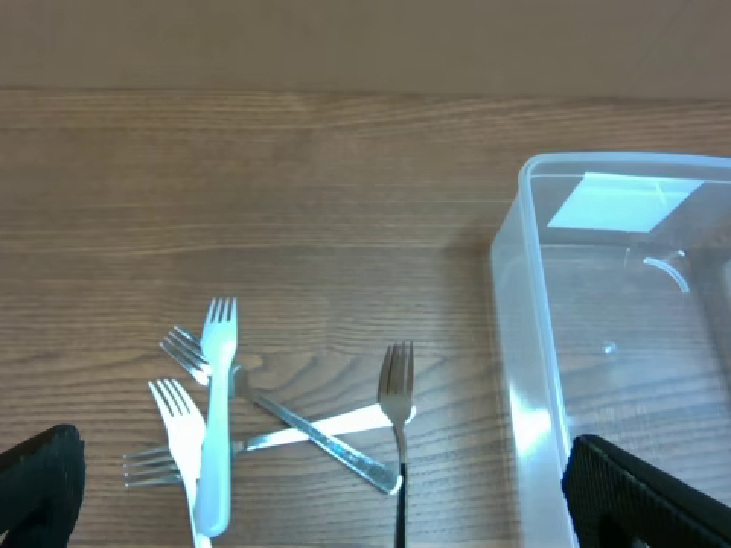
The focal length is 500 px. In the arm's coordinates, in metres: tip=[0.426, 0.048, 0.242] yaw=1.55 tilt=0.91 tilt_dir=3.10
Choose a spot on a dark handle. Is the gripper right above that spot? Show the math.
Dark handle: at (402, 497)
Where the gripper would land: (315, 494)
Error right in the picture ~ 0.057 m
Error up in the picture ~ -0.002 m
Picture right, in the arm's axes = (cos(yaw), sin(yaw)) = (cos(1.55), sin(1.55)) = (0.021, 1.000)
Picture up, in the arm's axes = (-sin(yaw), cos(yaw)) = (-1.000, 0.021)
Move = error right * picture right + error up * picture up = 0.057 * (0.021, 1.000) + (-0.002) * (-1.000, 0.021) = (0.003, 0.057) m
Goal = tip + move = (0.426, 0.048) + (0.003, 0.057) = (0.429, 0.105) m
Length of the move = sqrt(0.003**2 + 0.057**2) = 0.057 m
Lined up (within 0.02 m)? 0.057 >= 0.02, so no
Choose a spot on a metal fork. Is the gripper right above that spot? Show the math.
Metal fork: at (395, 388)
Where the gripper would land: (315, 494)
Error right in the picture ~ 0.056 m
Error up in the picture ~ 0.069 m
Picture right, in the arm's axes = (cos(yaw), sin(yaw)) = (cos(1.55), sin(1.55)) = (0.021, 1.000)
Picture up, in the arm's axes = (-sin(yaw), cos(yaw)) = (-1.000, 0.021)
Move = error right * picture right + error up * picture up = 0.056 * (0.021, 1.000) + 0.069 * (-1.000, 0.021) = (-0.068, 0.057) m
Goal = tip + move = (0.426, 0.048) + (-0.068, 0.057) = (0.358, 0.105) m
Length of the move = sqrt((-0.068)**2 + 0.057**2) = 0.089 m
Lined up (within 0.02 m)? 0.089 >= 0.02, so no
